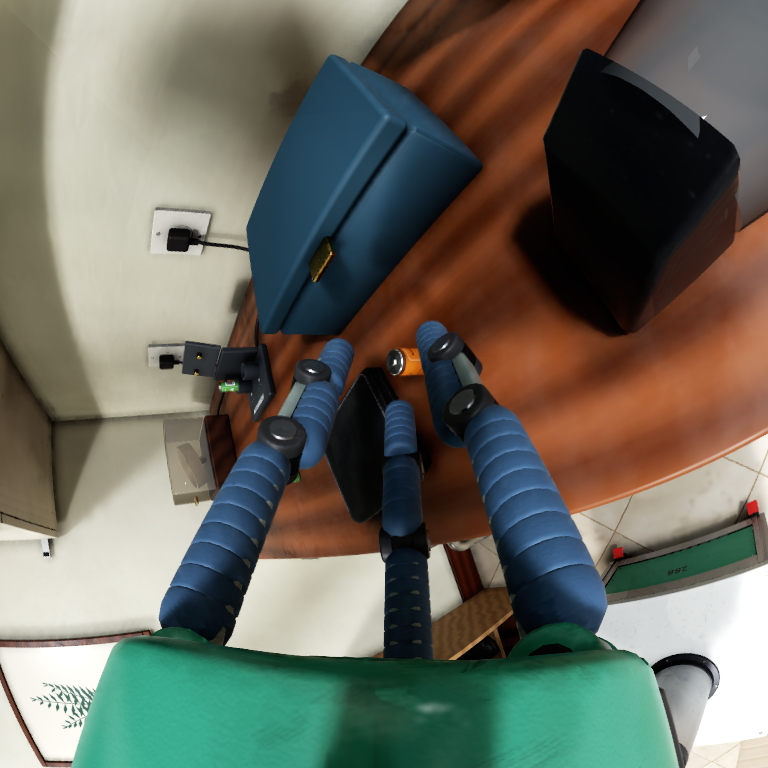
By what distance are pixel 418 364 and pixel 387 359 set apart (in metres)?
0.017

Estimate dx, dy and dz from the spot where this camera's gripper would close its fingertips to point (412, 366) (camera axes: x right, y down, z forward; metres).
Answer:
(0.012, -0.007, 0.018)

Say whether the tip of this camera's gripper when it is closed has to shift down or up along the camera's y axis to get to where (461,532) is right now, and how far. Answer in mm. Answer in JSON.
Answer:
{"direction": "down", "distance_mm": 101}

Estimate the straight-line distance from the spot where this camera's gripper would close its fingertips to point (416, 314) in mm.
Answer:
88

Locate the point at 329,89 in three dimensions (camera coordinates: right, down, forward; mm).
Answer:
(-37, -202, 177)

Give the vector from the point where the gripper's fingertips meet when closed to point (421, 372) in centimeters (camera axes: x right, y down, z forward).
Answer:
(1.8, -0.4, 2.6)

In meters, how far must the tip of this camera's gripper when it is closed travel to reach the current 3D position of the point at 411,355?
0.025

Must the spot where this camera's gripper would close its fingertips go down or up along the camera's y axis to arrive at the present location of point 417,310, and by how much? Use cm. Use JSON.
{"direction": "up", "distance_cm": 4.9}

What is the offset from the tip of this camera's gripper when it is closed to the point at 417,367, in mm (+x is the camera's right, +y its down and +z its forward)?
(15, -7, 20)

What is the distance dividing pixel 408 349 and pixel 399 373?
0.048 feet

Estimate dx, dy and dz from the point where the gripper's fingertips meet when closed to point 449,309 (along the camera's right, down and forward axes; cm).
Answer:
(3.9, -4.5, 4.8)

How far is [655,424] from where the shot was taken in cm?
12.0

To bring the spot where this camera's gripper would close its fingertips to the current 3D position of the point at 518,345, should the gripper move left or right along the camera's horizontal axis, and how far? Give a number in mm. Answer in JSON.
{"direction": "right", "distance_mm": 70}

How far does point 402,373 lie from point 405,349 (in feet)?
0.043

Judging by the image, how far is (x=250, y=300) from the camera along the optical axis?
0.563 m

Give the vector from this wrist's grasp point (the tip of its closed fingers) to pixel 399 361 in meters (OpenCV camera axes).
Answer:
(0.005, -0.010, 0.015)

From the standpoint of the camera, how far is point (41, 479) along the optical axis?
53.5 cm

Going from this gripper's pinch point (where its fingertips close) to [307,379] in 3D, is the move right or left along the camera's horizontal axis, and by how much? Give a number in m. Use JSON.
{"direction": "left", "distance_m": 0.032}

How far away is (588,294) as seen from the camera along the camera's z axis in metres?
0.143

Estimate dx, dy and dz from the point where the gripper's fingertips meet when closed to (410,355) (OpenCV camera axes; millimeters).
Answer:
(11, -13, 17)
